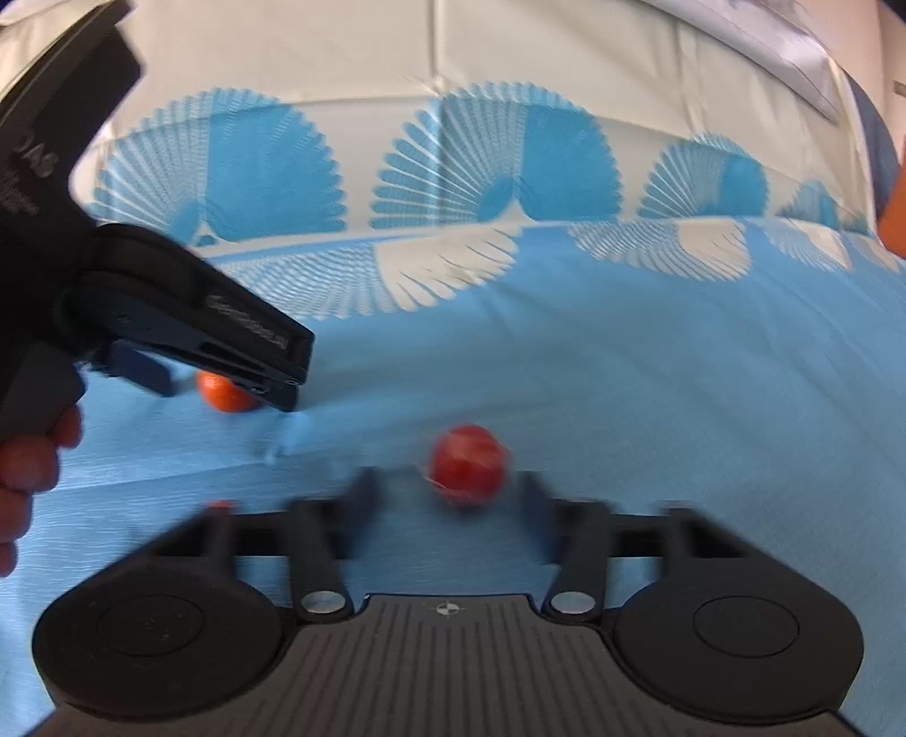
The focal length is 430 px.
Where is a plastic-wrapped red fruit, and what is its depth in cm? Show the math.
Location: (467, 471)
Edge pixels: (444, 497), (491, 434)
Size in pixels = √((491 - 444)² + (497 - 434)²) = 79 px
True size ≈ 2.7 cm
Distance from the camera = focal length × true size / size in pixels = 430 × 2.7 / 79 = 14.7 cm
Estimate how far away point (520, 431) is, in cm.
18.5
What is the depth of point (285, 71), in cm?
28.7
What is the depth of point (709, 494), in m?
0.148
